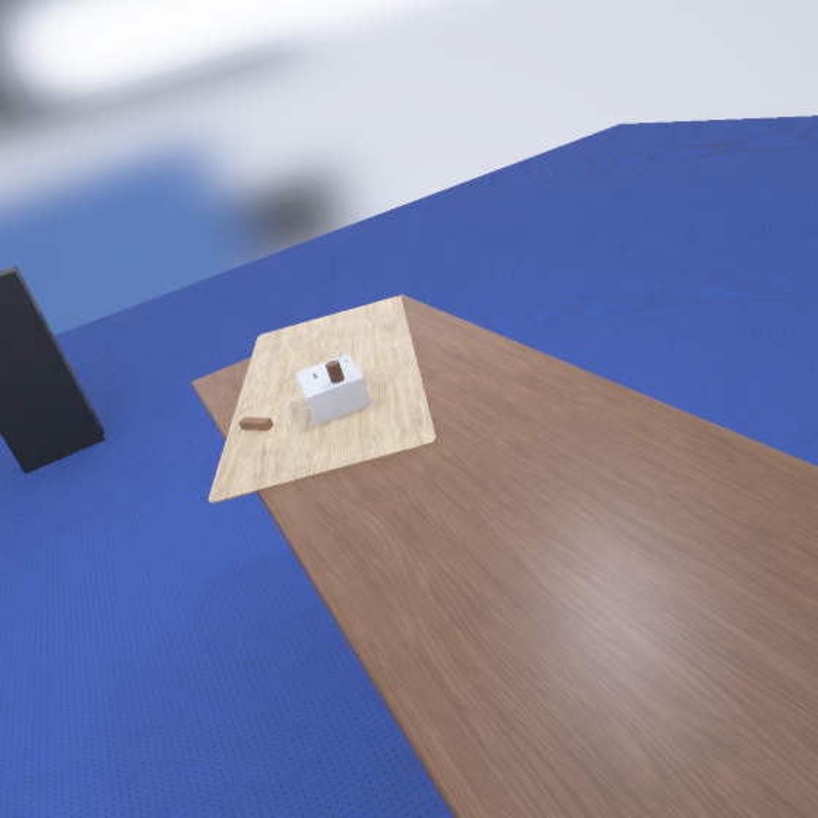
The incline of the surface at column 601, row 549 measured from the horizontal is 0°.
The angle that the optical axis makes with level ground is 27°.
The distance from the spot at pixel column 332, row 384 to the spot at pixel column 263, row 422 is 132 mm.
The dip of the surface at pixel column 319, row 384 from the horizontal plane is 1°.
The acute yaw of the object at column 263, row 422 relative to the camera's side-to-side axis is 28°.
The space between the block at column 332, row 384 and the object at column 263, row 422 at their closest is 64 mm.
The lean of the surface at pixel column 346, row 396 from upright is 0°.
